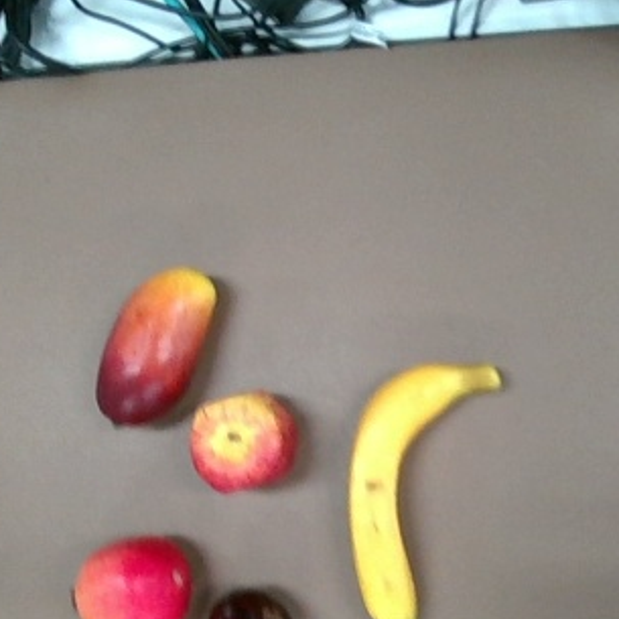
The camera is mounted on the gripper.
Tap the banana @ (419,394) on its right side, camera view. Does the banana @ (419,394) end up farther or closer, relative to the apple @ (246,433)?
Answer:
Closer
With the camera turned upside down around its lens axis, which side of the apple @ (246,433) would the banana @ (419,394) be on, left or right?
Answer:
Left
